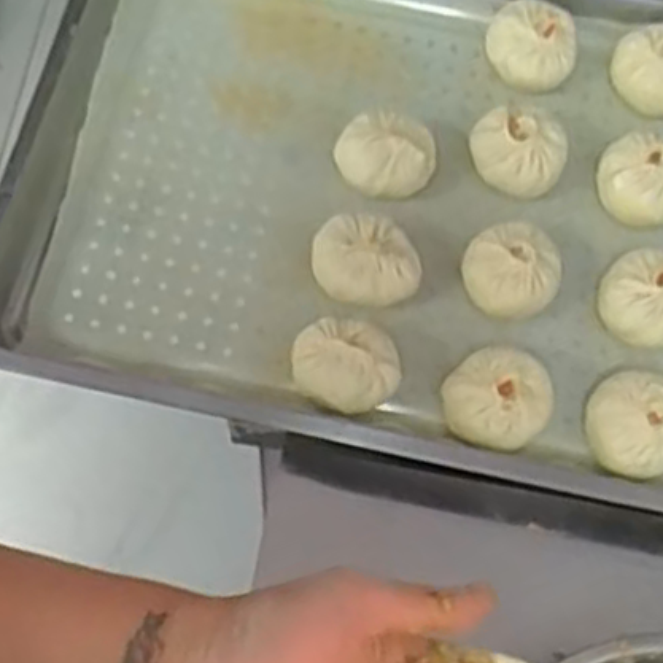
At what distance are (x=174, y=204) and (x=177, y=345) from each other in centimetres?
10.8

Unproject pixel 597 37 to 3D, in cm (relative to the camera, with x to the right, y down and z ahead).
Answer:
(19.6, -21.7, 76.9)

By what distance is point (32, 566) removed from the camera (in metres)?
0.393

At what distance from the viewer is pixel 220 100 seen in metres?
0.756

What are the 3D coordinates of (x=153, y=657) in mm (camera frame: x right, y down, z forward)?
(-68, 124, 383)

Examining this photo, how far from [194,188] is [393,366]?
205mm

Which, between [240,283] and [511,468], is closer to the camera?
[511,468]

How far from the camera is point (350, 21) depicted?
78.9 centimetres

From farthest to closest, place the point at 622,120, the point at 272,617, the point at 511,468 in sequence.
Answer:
the point at 622,120 > the point at 511,468 > the point at 272,617

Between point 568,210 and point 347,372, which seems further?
point 568,210

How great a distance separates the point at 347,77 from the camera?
2.502 feet

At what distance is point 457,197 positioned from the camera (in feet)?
2.374

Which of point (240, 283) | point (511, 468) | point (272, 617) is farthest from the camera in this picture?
point (240, 283)

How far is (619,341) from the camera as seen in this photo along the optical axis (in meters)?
0.677

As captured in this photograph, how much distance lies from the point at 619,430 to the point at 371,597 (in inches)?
10.96

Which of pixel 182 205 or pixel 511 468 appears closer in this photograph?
pixel 511 468

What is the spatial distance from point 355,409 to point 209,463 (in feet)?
3.161

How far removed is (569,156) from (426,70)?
125 millimetres

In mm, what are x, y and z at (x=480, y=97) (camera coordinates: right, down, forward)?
(110, -171, 764)

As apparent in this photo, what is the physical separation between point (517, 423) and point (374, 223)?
6.28 inches

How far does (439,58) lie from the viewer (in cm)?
77.7

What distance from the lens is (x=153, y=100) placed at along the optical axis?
756 millimetres

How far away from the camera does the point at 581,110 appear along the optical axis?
766 mm
